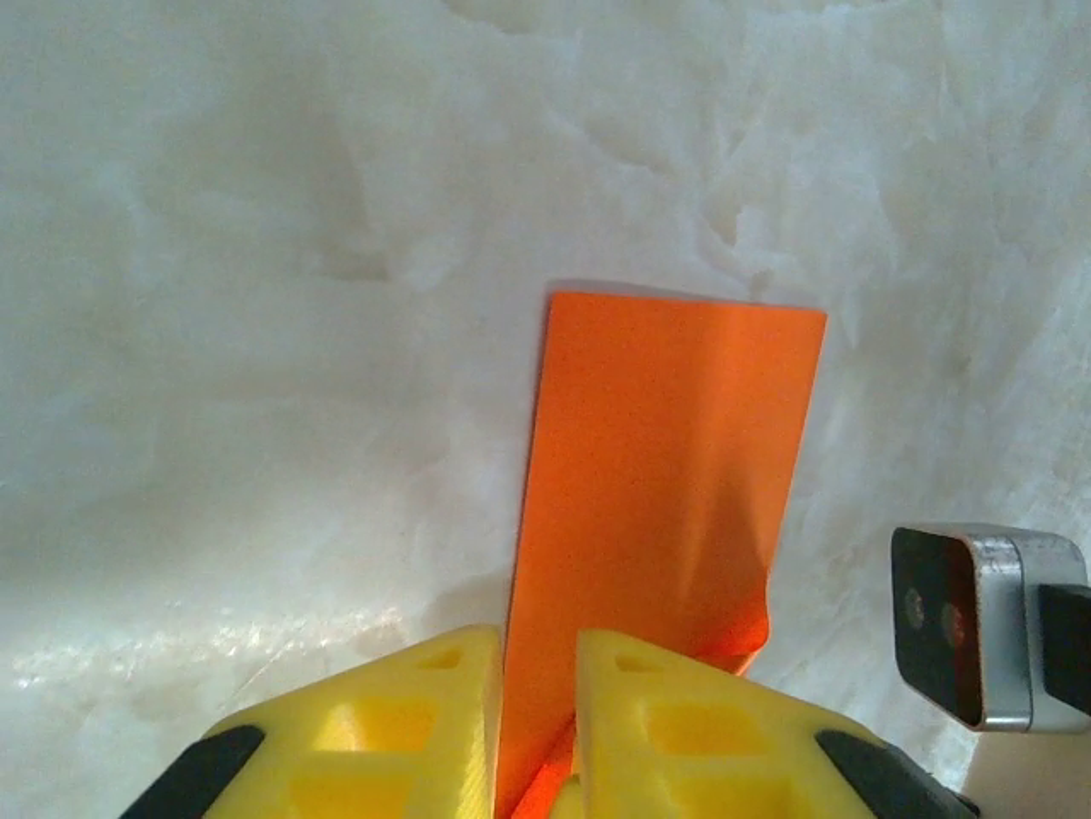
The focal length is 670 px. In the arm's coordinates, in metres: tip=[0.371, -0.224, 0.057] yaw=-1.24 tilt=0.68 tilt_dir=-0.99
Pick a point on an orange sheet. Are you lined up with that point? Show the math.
Orange sheet: pixel (665, 463)
Going straight down, the gripper lands at: (402, 547)
Error right in the picture ≈ 0.069 m
Error up in the picture ≈ 0.002 m
Picture right, in the arm's axes = (cos(yaw), sin(yaw)) = (cos(-1.24), sin(-1.24)) = (0.325, -0.946)
Picture up, in the arm's axes = (-sin(yaw), cos(yaw)) = (0.946, 0.325)
Move = error right × picture right + error up × picture up = 0.069 × (0.325, -0.946) + 0.002 × (0.946, 0.325) = (0.024, -0.065) m
Target = tip + move = (0.371, -0.224) + (0.024, -0.065) = (0.395, -0.289) m
Length of the move = √(0.024² + (-0.065)²) = 0.069 m
Lined up (within 0.02 m)? 0.069 ≥ 0.02, so no
